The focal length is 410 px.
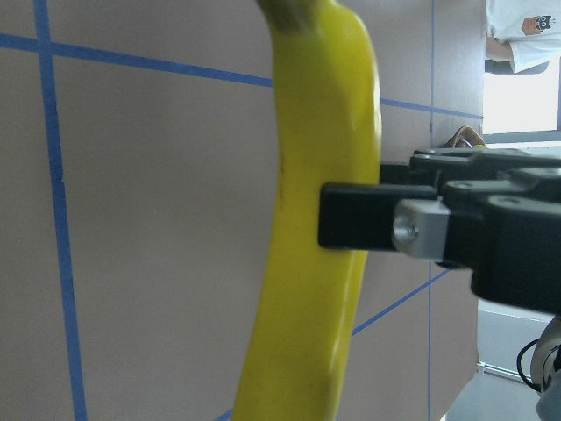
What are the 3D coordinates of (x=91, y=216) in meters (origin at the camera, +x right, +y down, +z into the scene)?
(-0.162, 0.003, 0.349)

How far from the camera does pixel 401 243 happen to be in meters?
0.10

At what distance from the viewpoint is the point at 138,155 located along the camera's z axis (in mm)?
378

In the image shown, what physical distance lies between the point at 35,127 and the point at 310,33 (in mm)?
281

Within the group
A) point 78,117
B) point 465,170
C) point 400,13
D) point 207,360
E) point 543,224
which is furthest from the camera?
point 400,13

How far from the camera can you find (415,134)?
836 mm

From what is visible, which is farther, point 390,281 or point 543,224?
point 390,281

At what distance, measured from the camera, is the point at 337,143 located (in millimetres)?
121

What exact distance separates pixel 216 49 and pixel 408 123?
0.49m

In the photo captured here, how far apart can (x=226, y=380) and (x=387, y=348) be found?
426 mm

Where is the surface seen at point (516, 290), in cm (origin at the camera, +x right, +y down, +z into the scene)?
(5.0, 1.7, 8.6)

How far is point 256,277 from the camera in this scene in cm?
51.0

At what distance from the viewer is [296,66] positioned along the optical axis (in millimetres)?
117

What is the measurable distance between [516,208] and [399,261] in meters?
0.77

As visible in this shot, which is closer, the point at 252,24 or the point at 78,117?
the point at 78,117

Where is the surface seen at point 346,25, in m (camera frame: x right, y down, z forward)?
(0.019, -0.053, 0.116)

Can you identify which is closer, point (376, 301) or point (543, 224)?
point (543, 224)

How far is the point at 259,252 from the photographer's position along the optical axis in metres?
0.51

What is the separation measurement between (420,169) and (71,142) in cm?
29.1

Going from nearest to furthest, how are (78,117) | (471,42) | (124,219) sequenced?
(78,117)
(124,219)
(471,42)

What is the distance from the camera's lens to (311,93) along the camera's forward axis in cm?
11.7

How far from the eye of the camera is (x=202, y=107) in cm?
42.8

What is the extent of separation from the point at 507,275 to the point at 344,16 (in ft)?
0.27
